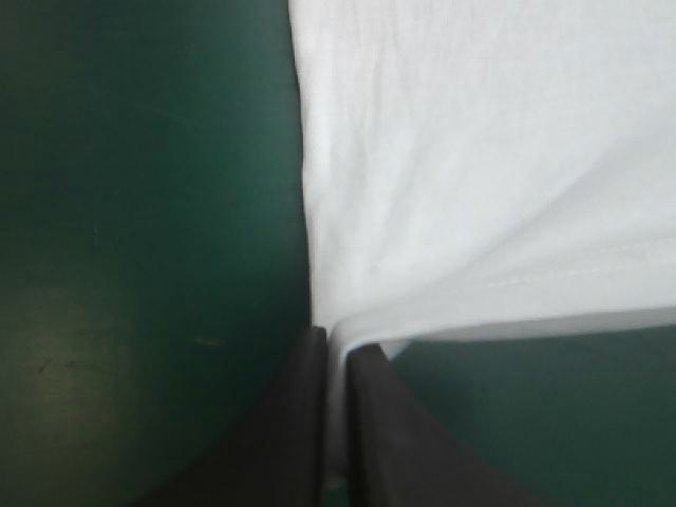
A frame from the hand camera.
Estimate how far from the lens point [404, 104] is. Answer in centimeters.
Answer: 17.7 cm.
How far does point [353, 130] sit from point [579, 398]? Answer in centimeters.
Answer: 11.3 cm.
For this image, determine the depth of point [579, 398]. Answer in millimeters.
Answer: 168 mm.
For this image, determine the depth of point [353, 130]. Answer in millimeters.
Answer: 176 mm.
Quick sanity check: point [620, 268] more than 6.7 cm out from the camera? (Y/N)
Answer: Y.
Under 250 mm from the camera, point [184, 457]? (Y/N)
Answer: Y.
